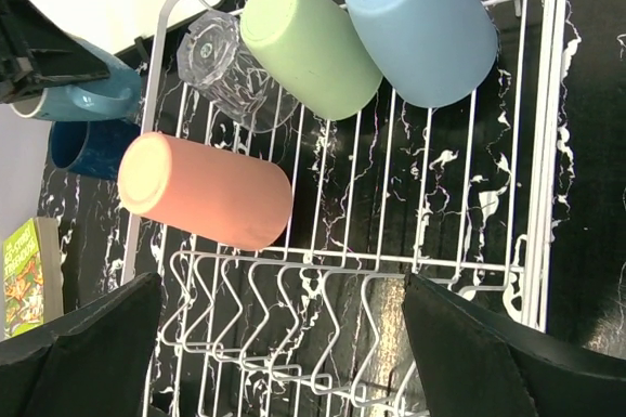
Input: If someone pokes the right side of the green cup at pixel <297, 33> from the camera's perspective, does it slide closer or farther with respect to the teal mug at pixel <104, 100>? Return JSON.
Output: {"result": "closer"}
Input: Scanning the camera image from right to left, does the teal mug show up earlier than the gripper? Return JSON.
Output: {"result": "no"}
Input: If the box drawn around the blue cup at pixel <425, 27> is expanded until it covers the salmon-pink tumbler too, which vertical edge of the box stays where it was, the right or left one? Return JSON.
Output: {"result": "right"}
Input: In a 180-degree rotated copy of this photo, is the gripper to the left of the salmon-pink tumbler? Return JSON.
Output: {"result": "yes"}
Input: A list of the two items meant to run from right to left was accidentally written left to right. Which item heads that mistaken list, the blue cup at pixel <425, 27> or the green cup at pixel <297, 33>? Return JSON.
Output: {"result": "the green cup"}
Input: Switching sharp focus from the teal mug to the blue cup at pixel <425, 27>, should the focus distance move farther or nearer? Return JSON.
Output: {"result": "nearer"}
